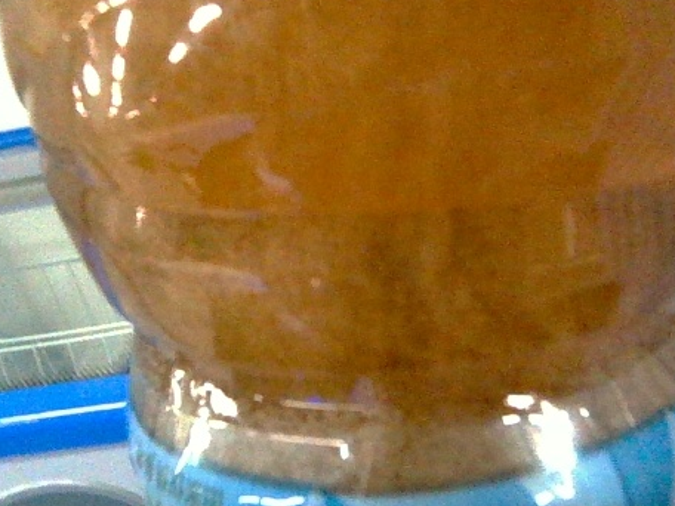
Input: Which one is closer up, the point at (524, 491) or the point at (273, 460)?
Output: point at (524, 491)
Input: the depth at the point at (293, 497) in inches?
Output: 3.7
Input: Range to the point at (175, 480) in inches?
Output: 4.2
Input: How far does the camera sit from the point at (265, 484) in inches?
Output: 4.0
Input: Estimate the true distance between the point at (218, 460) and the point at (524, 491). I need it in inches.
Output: 2.2
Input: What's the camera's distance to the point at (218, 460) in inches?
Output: 4.6
